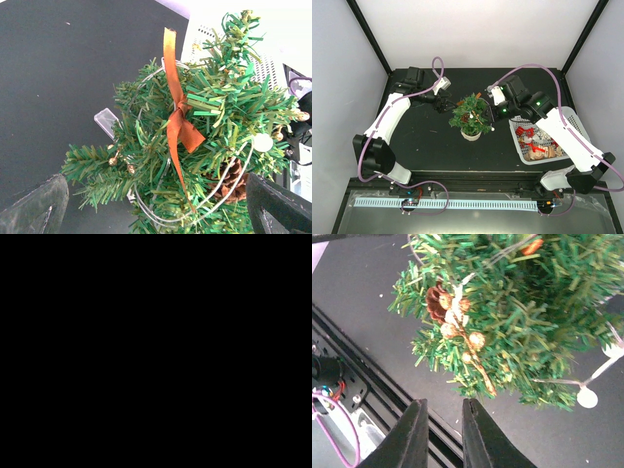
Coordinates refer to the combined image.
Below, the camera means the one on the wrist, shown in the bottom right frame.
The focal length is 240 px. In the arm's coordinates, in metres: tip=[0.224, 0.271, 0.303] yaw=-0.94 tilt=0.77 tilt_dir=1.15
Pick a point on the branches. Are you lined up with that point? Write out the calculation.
Branches: pixel (508, 300)
Spot straight below the gripper: (491, 396)
Offset right in the image: about 0.018 m
Offset up in the image: about 0.057 m
Image right, in the arm's axes = (cos(yaw), sin(yaw)) = (cos(-0.94), sin(-0.94)) = (0.590, -0.808)
Image up, in the arm's axes = (-sin(yaw), cos(yaw)) = (0.808, 0.590)
Move = offset right * image right + offset up * image up = 0.018 * (0.590, -0.808) + 0.057 * (0.808, 0.590) = (0.057, 0.019) m
Goal = tip + move = (0.224, 0.271) + (0.057, 0.019) = (0.281, 0.290) m
Distance to move = sqrt(0.057^2 + 0.019^2) = 0.060 m
Lined up (within 0.02 m)? 0.060 >= 0.02, so no
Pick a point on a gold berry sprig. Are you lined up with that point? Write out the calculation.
Gold berry sprig: pixel (476, 340)
Spot straight below the gripper: (491, 396)
Offset right in the image: about 0.001 m
Offset up in the image: about 0.033 m
Image right, in the arm's axes = (cos(yaw), sin(yaw)) = (cos(-0.94), sin(-0.94)) = (0.590, -0.808)
Image up, in the arm's axes = (-sin(yaw), cos(yaw)) = (0.808, 0.590)
Move = offset right * image right + offset up * image up = 0.001 * (0.590, -0.808) + 0.033 * (0.808, 0.590) = (0.027, 0.019) m
Goal = tip + move = (0.224, 0.271) + (0.027, 0.019) = (0.251, 0.290) m
Distance to move = sqrt(0.027^2 + 0.019^2) = 0.033 m
Lined up (within 0.02 m)? 0.033 >= 0.02, so no
